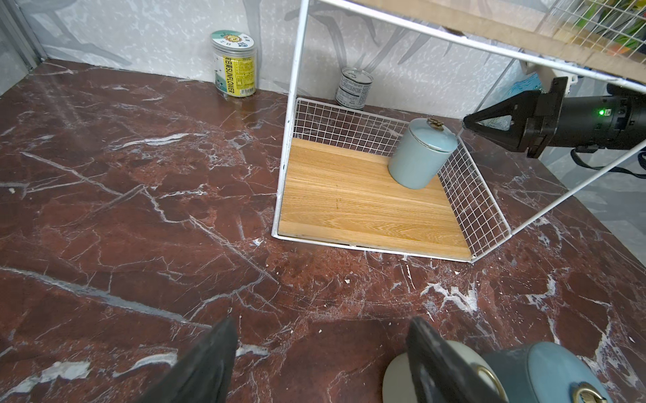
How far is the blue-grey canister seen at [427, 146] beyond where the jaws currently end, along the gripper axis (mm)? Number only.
279

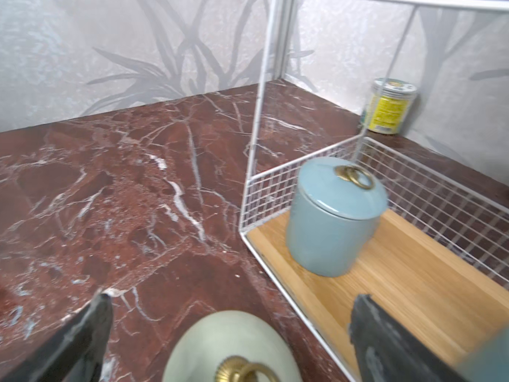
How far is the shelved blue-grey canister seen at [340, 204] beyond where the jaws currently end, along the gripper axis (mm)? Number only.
111

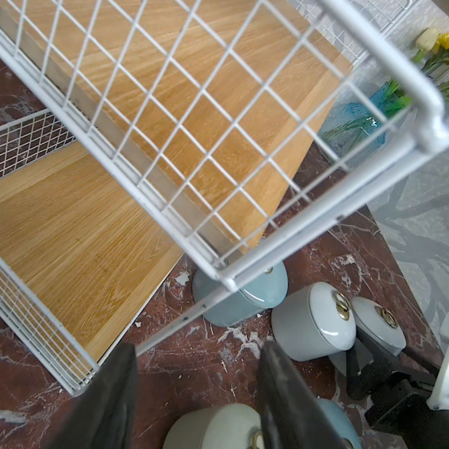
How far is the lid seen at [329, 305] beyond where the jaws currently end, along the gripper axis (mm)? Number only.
202

